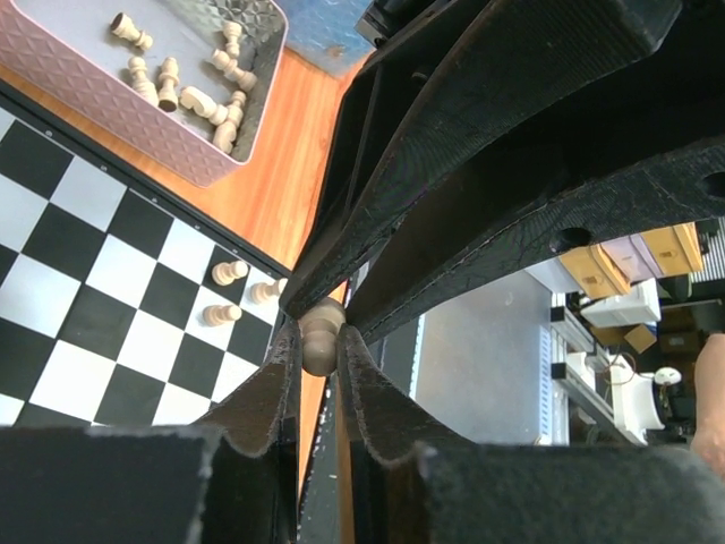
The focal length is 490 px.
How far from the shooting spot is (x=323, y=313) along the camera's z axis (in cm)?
14.7

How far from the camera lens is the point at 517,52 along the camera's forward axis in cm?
8.8

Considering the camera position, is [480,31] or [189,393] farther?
[189,393]

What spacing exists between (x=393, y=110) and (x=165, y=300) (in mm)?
231

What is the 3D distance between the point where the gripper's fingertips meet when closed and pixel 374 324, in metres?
0.016

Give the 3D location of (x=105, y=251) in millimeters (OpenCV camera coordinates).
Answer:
(-158, -13, 289)

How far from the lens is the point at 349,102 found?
6.14 inches

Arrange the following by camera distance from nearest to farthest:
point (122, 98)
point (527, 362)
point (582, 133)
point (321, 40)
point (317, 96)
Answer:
point (582, 133)
point (122, 98)
point (321, 40)
point (317, 96)
point (527, 362)

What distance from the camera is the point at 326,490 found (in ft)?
1.371

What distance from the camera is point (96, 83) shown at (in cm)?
28.7

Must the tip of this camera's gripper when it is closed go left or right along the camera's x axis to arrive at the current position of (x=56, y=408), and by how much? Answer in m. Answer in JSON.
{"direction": "left", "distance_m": 0.153}

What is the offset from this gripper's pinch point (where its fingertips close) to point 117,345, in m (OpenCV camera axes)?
(-0.135, 0.025, 0.135)

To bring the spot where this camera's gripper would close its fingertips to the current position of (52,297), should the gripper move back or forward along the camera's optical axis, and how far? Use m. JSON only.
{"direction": "forward", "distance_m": 0.112}

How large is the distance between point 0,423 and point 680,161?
29.2cm

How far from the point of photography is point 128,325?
11.44 inches

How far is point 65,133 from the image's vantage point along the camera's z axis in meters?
0.283

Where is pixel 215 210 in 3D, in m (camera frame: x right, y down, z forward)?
(-0.118, -0.049, 0.386)

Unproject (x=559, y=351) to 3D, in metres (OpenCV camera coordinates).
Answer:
(0.351, 0.144, 0.906)

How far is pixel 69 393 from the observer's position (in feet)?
0.844

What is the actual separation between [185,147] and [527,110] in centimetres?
29.1

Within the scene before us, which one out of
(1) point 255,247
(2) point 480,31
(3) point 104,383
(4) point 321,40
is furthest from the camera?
(4) point 321,40

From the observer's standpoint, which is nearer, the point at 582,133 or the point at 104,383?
the point at 582,133

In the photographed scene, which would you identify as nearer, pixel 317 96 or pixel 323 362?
pixel 323 362

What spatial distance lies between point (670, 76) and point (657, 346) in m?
5.183

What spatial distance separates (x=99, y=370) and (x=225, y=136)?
0.673ft

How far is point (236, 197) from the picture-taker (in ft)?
1.330

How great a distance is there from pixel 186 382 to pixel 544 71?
11.41 inches
